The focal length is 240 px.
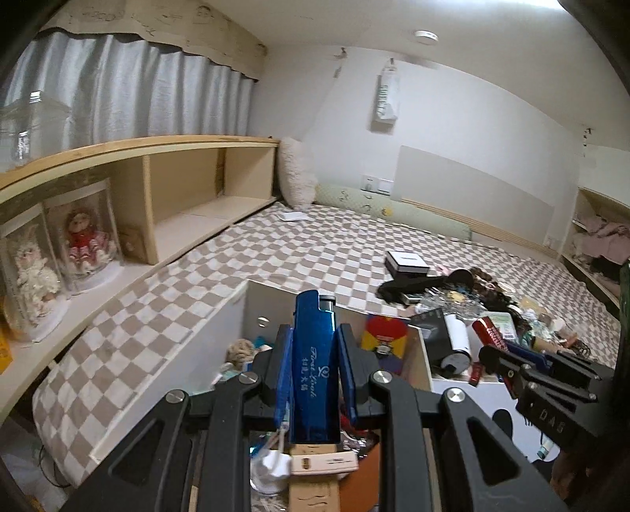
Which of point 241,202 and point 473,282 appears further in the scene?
point 241,202

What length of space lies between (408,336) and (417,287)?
0.302 metres

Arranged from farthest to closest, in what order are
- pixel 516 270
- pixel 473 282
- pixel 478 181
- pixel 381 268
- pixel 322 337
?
pixel 478 181
pixel 516 270
pixel 381 268
pixel 473 282
pixel 322 337

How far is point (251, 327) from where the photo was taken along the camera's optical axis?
372 mm

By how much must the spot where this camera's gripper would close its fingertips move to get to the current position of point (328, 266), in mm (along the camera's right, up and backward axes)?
(47, 47, -556)

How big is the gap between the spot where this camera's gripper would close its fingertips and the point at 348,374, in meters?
0.049

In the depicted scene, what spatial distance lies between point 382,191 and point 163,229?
3.593 ft

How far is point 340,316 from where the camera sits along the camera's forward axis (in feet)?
1.084

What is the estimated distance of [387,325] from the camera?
0.988 feet

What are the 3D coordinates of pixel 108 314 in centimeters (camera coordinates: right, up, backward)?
(-37.8, -8.1, -32.3)

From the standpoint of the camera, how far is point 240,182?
1.050 metres

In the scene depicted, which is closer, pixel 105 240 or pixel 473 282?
pixel 105 240

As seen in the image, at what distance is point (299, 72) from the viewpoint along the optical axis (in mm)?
1031

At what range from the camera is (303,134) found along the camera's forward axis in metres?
1.209

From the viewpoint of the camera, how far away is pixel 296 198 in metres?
1.061

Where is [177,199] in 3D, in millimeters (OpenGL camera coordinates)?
(-513, 268, -790)

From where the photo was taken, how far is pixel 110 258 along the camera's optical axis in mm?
409

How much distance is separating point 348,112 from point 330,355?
1.347 m

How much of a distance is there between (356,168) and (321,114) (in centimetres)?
36.4

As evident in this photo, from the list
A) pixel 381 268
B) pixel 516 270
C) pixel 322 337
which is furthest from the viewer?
pixel 516 270

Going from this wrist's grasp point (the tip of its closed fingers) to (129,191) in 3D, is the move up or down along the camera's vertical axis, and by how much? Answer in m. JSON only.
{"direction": "up", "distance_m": 0.202}

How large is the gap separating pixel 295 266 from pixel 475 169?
1188 mm

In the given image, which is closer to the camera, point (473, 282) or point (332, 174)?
point (473, 282)

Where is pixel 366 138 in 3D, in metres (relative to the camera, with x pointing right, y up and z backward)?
(0.292, 0.710, -1.147)

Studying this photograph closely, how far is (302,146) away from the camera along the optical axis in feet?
3.356

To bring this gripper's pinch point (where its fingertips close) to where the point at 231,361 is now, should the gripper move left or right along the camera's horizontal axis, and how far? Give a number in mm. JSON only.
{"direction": "left", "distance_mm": 115}

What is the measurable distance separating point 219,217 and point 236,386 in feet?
2.670
